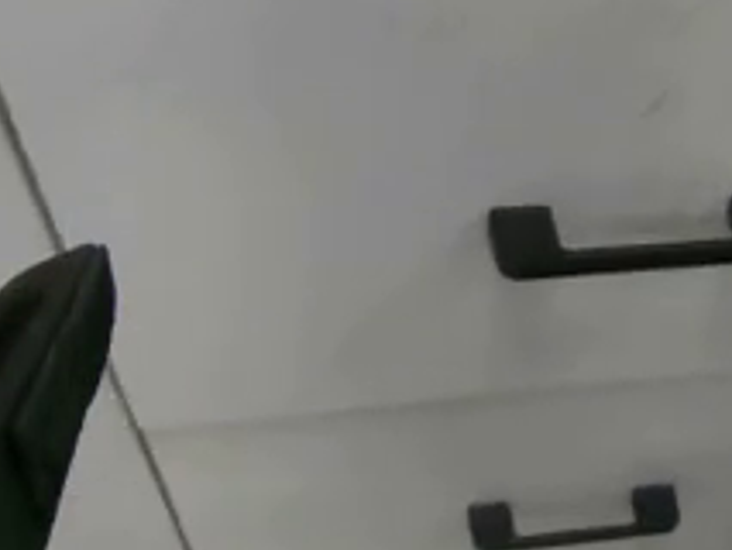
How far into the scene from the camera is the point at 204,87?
282 millimetres

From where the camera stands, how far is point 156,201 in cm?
30.6

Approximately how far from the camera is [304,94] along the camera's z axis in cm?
28.5

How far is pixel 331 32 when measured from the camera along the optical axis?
0.274 meters

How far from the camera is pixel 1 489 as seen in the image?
101mm

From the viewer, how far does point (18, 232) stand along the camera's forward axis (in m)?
0.311

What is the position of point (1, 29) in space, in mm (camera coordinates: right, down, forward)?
(-82, -55, 265)

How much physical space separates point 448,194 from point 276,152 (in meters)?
0.050

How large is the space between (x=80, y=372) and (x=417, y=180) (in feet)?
0.653

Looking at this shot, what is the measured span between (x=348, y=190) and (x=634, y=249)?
90mm

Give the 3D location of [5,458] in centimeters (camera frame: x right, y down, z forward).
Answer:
(-3.2, 1.6, 10.2)

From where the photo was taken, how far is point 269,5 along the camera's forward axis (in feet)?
0.876

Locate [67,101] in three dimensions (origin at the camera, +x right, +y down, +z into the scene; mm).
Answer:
(-71, -41, 281)

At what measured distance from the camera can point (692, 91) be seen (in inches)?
11.69

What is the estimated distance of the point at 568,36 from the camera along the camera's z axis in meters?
0.281

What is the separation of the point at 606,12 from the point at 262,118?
3.53 inches
